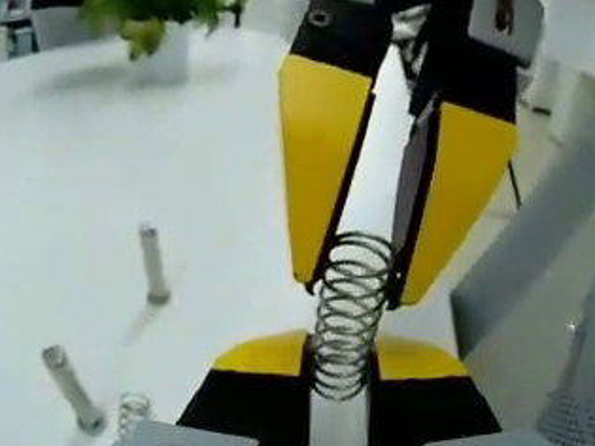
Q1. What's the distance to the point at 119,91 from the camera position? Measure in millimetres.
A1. 692 mm

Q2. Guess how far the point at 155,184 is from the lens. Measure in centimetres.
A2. 39.4 cm

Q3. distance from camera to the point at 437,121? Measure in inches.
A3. 3.3 in

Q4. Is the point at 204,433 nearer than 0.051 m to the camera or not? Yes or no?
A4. No

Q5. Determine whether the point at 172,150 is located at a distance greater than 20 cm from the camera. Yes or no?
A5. Yes

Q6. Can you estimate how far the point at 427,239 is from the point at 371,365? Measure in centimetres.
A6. 3.8 cm

